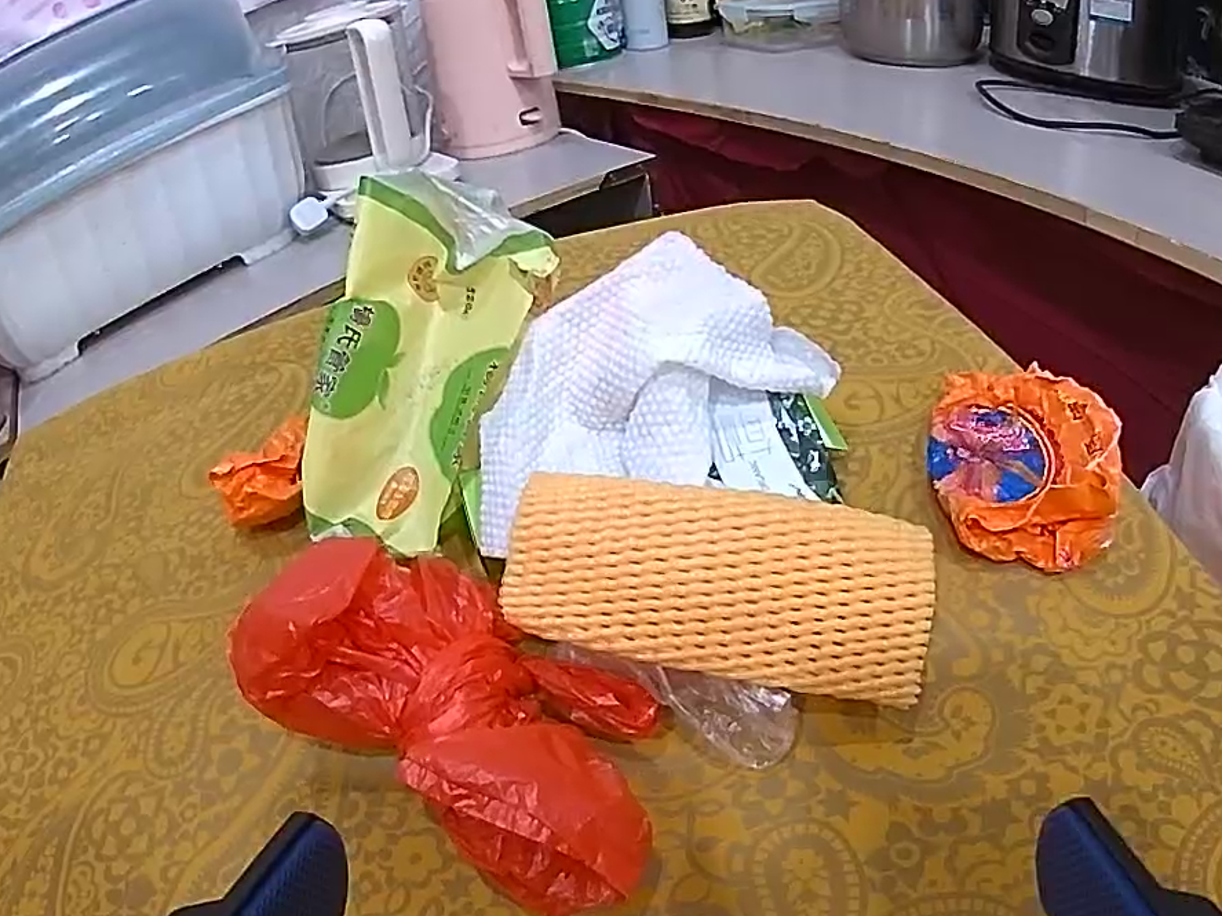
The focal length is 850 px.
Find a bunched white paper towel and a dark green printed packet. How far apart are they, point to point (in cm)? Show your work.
Bunched white paper towel: pixel (656, 372), depth ~ 29.8 cm
Dark green printed packet: pixel (798, 435), depth ~ 32.2 cm
Gap in the image plane ~ 5.7 cm
Depth gap = 32.2 - 29.8 = 2.4 cm
Distance = sqrt(gap in the image plane**2 + depth gap**2) = sqrt(5.7**2 + 2.4**2) = 6.2 cm
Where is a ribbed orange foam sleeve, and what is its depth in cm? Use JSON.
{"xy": [725, 586], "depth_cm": 26.2}
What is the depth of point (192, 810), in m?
0.29
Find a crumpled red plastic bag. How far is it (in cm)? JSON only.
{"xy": [449, 703], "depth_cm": 25.6}
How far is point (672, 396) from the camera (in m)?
0.30
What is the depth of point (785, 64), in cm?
88.3
